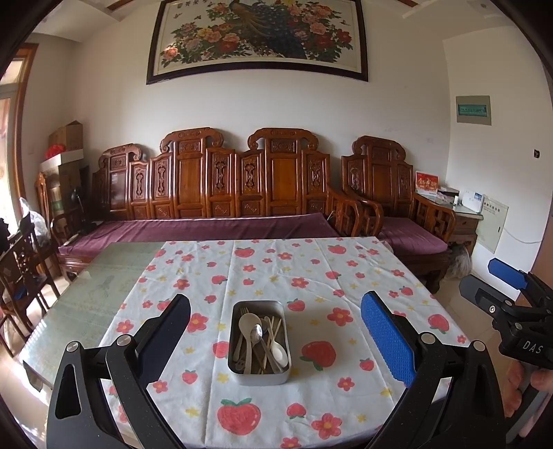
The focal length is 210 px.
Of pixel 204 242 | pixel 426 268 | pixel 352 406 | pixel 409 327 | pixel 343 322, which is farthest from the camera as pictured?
pixel 426 268

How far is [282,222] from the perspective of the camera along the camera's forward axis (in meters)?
1.42

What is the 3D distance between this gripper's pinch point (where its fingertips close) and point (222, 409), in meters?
0.35

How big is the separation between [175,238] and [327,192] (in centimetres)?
111.3

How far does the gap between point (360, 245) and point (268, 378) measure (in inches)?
29.00

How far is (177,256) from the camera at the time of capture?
2.587ft

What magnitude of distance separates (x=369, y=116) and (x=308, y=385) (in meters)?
1.81

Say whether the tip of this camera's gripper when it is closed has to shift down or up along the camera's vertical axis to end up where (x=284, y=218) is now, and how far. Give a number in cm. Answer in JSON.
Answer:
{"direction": "up", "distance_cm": 14.7}

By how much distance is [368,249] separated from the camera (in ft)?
2.85

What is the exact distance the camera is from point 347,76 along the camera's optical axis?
127.0 cm

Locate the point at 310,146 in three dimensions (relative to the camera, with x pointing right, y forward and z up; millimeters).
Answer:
(255, 1473, 655)

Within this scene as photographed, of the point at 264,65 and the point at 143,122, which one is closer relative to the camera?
the point at 264,65

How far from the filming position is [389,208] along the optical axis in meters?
1.59

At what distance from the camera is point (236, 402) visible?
1.008 ft

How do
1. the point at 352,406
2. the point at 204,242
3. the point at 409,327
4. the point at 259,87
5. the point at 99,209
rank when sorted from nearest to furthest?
the point at 409,327 → the point at 352,406 → the point at 204,242 → the point at 259,87 → the point at 99,209

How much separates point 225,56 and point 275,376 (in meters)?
1.86

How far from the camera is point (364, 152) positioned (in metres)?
1.51

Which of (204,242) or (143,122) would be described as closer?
(204,242)

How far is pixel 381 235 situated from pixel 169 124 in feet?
5.69

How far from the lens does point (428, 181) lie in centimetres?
154.1

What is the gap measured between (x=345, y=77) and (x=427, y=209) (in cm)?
124.7

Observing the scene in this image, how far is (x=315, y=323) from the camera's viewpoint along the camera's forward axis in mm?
509

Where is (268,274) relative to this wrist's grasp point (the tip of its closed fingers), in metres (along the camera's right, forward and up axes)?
(-0.025, 0.576, -0.099)

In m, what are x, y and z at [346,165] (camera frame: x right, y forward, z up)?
(0.548, 1.527, 0.539)

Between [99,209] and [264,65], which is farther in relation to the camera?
[99,209]

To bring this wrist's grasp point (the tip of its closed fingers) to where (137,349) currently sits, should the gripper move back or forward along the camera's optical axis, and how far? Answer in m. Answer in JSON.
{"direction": "back", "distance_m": 0.069}

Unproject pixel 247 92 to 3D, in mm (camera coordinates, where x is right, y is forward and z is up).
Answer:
(-216, 1323, 1069)
